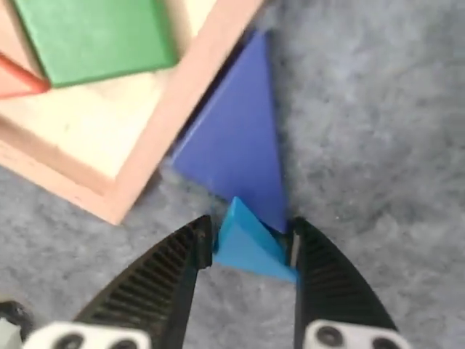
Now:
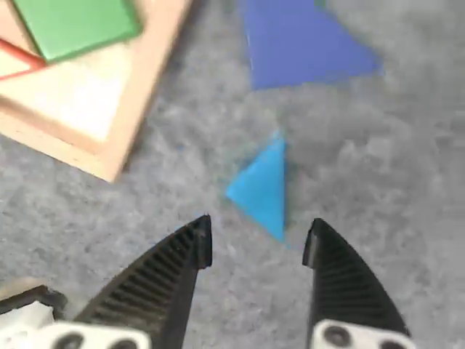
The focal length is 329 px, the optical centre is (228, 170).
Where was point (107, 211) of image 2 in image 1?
[96, 243]
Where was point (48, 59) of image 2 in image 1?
[54, 83]
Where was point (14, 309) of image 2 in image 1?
out of view
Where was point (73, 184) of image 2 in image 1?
[61, 210]
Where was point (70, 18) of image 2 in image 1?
[90, 42]
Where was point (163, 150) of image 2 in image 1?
[170, 192]
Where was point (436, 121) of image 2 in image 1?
out of view
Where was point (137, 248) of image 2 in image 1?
hidden
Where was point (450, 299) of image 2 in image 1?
out of view
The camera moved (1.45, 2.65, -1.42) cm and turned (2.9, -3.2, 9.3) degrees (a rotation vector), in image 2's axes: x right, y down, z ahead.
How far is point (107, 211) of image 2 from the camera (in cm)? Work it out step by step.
Match in image 1: (96, 243)
Lens distortion: small
With the camera's turn undone = (96, 243) rotated by (-2.9, 3.2, -9.3) degrees = (130, 278)
Parallax in y = 278 - 211 = 67 px
Pixels from centre = 278 - 170 = 108 px
Depth = (focal length × move down - pixels from centre × move ahead) / parallax = (329 × 2.65 - 108 × (-1.42)) / 67 = (871.85 - (-153.36)) / 67 = 1025.21 / 67 = 15.3 cm
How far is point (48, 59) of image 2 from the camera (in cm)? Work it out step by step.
Match in image 1: (54, 83)
Lens distortion: small
With the camera's turn undone = (54, 83) rotated by (-2.9, 3.2, -9.3) degrees = (68, 129)
Parallax in y = 129 - 59 = 70 px
Pixels from centre = 129 - 170 = -41 px
Depth = (focal length × move down - pixels from centre × move ahead) / parallax = (329 × 2.65 - (-41) × (-1.42)) / 70 = (871.85 - 58.22) / 70 = 813.63 / 70 = 11.6 cm
